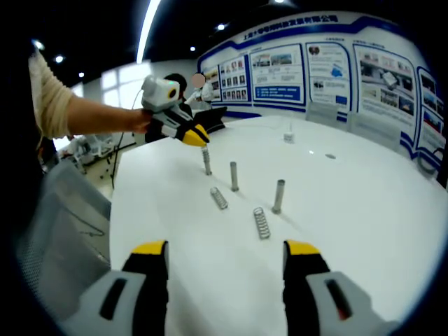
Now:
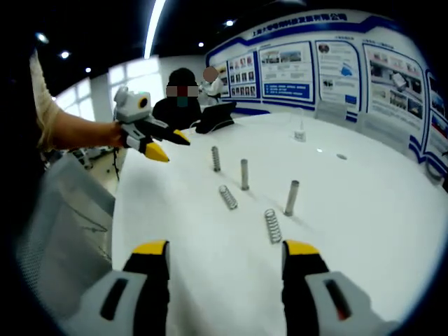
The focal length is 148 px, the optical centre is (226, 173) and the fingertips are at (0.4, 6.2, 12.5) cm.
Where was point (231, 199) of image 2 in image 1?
[222, 200]
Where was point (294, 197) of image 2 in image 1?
[281, 196]
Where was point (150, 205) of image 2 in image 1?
[146, 207]
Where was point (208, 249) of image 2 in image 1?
[201, 248]
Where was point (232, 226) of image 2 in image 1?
[223, 226]
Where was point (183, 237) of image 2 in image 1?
[177, 238]
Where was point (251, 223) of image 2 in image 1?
[241, 222]
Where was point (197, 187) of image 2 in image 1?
[189, 190]
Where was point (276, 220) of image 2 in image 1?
[264, 217]
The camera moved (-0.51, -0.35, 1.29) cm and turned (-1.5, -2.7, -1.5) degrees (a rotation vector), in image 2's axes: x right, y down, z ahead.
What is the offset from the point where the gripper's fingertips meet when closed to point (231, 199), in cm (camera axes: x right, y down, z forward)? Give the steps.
In image 1: (222, 200)
Lens distortion: small
With the camera's turn undone = (222, 200) rotated by (1.5, 2.7, 1.5) degrees = (228, 196)
Parallax in x = 228 − 231 = -3 px, too small to triangulate
Depth ≈ 23.5 cm
Right of the camera ≈ 0.9 cm
Down from the camera ≈ 4.3 cm
From the fingertips = (right, down, depth) − fingertips = (0.9, 4.3, 23.5) − (0.4, 6.2, 12.5) = (0.5, -1.9, 11.0) cm
Would closing now pinch that exact spot? no
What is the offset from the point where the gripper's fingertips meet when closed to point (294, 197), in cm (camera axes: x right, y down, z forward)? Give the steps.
In image 1: (281, 196)
Lens distortion: small
With the camera's turn undone = (281, 196) rotated by (1.5, 2.7, 1.5) degrees = (288, 194)
Parallax in x = 288 − 294 = -6 px, too small to triangulate
Depth ≈ 18.7 cm
Right of the camera ≈ 9.4 cm
Down from the camera ≈ 3.4 cm
From the fingertips = (right, down, depth) − fingertips = (9.4, 3.4, 18.7) − (0.4, 6.2, 12.5) = (9.0, -2.8, 6.2) cm
Would closing now pinch that exact spot? no
